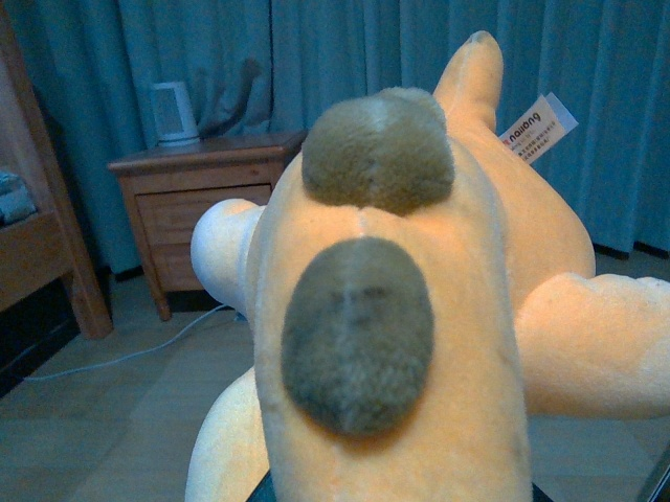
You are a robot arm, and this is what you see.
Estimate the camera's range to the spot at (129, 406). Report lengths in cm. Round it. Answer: Approximately 91 centimetres.
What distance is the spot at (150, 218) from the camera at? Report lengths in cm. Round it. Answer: Depth: 110 centimetres.
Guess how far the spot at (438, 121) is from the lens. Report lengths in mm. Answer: It's 72 millimetres away.
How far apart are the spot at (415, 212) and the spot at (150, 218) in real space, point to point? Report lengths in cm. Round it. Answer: The distance is about 115 centimetres.
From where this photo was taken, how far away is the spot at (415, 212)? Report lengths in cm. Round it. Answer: Approximately 7 centimetres.
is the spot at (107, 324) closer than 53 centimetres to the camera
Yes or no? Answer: No
